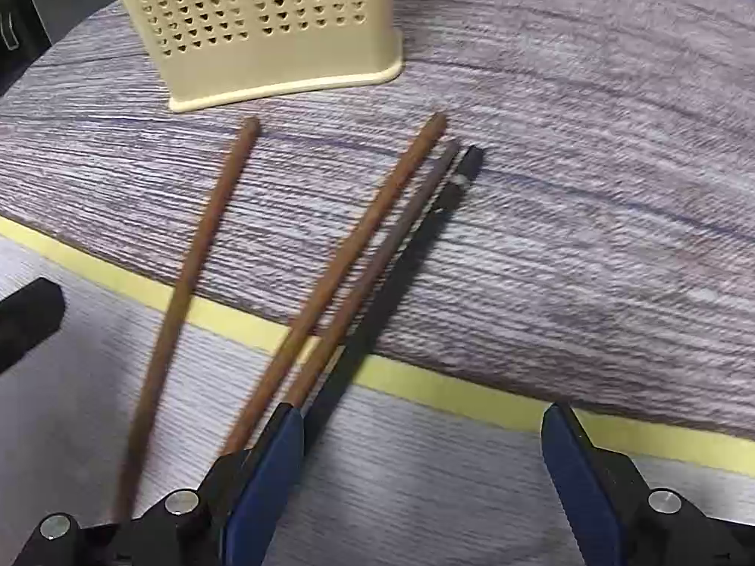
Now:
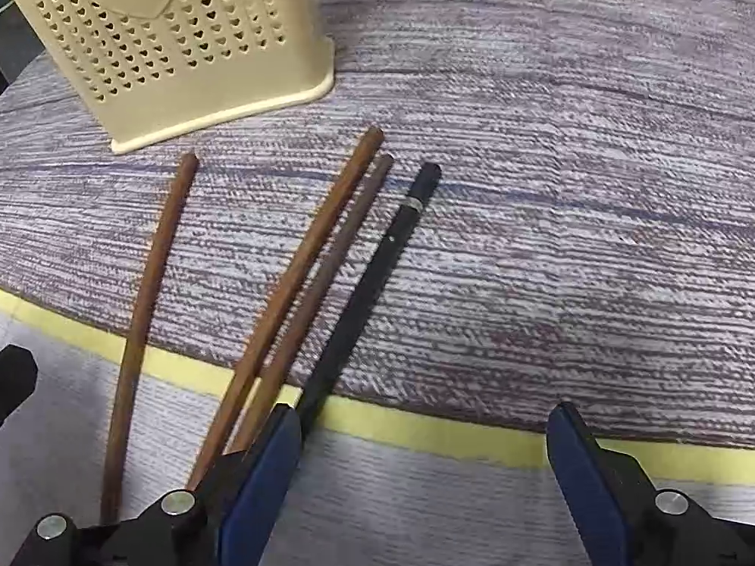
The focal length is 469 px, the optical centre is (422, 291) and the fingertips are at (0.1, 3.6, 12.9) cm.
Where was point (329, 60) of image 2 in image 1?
[398, 48]
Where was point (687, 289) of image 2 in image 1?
[729, 294]
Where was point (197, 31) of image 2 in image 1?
out of view
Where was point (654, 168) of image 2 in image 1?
[703, 182]
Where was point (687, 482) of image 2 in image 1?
[725, 472]
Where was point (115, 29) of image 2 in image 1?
out of view
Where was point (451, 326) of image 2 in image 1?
[513, 304]
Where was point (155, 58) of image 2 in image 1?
[230, 20]
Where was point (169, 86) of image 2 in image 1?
[240, 50]
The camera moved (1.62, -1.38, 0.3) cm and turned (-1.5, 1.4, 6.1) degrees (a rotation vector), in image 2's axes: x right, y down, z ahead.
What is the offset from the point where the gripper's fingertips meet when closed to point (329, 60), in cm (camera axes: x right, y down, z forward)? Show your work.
Same point in image 1: (398, 48)
Lens distortion: too large to triangulate
Depth by eye ≈ 21.4 cm
Right of the camera ≈ -4.7 cm
Down from the camera ≈ -11.7 cm
From the fingertips = (right, down, depth) − fingertips = (-4.7, -11.7, 21.4) − (0.1, 3.6, 12.9) = (-4.8, -15.3, 8.5) cm
Would closing now pinch that exact spot? no
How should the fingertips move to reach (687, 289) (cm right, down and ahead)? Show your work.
Same point in image 1: (729, 294)
Lens distortion: too large to triangulate
Depth by eye ≈ 14.3 cm
Right of the camera ≈ 9.1 cm
Down from the camera ≈ -0.1 cm
From the fingertips = (right, down, depth) − fingertips = (9.1, -0.1, 14.3) − (0.1, 3.6, 12.9) = (9.0, -3.7, 1.4) cm
Would closing now pinch that exact spot? no
